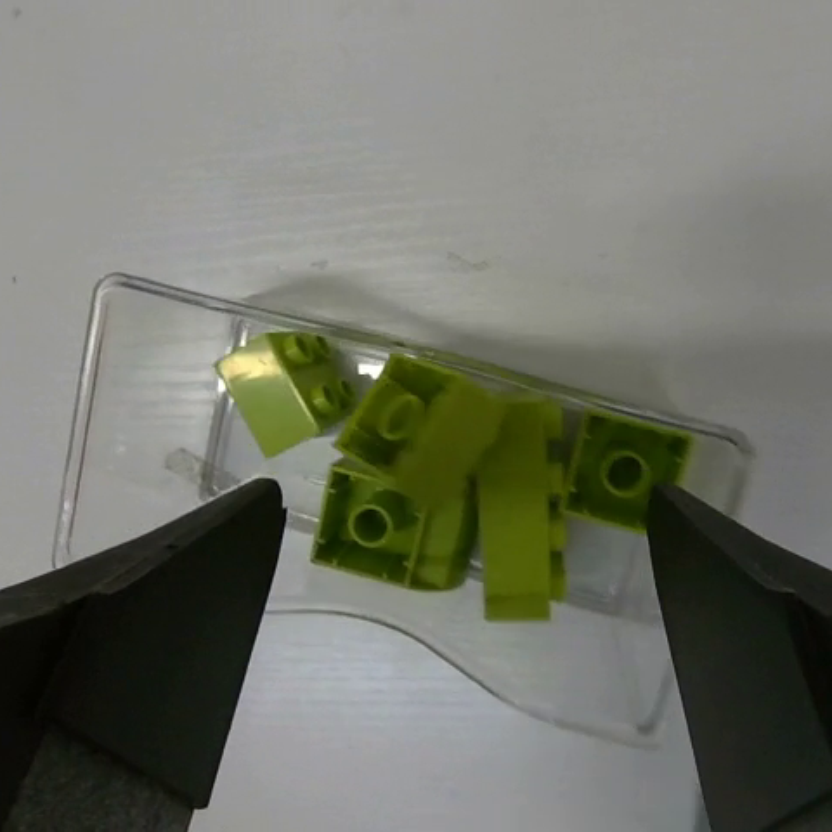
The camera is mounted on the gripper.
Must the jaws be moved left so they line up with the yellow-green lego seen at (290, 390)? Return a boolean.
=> true
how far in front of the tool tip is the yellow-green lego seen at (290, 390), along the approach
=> 4.5 centimeters more.
